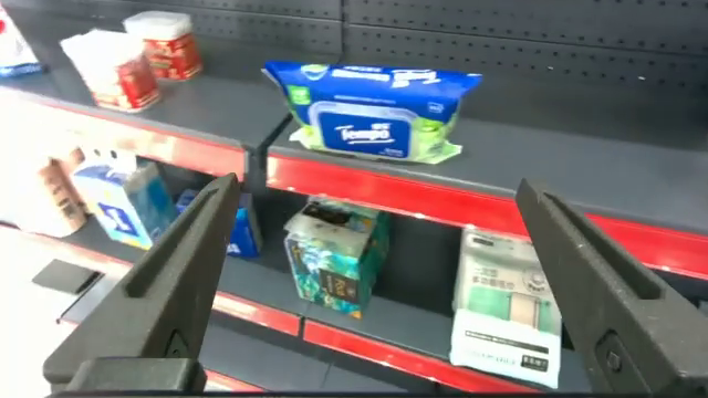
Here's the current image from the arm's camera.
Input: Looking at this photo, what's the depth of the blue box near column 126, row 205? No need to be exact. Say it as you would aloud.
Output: twenty-five inches
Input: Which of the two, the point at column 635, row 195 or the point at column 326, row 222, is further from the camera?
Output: the point at column 326, row 222
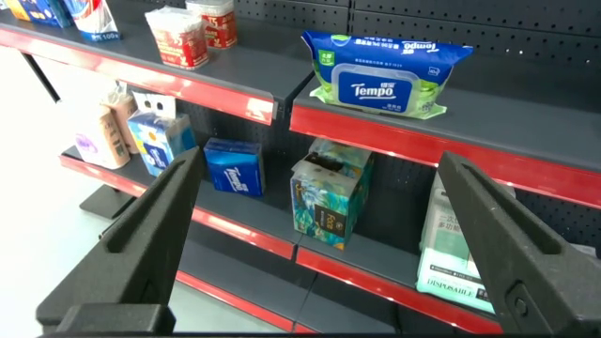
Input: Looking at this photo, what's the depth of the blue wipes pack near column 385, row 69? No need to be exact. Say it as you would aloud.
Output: fourteen inches
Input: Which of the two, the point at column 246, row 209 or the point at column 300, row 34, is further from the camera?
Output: the point at column 246, row 209
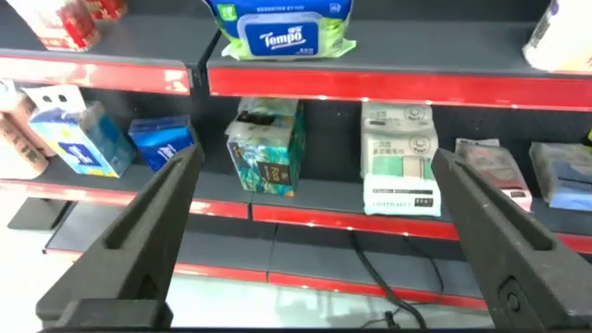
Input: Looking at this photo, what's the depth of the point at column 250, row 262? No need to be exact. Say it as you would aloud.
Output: thirty-seven inches
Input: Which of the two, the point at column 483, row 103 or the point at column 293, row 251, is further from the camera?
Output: the point at column 293, row 251
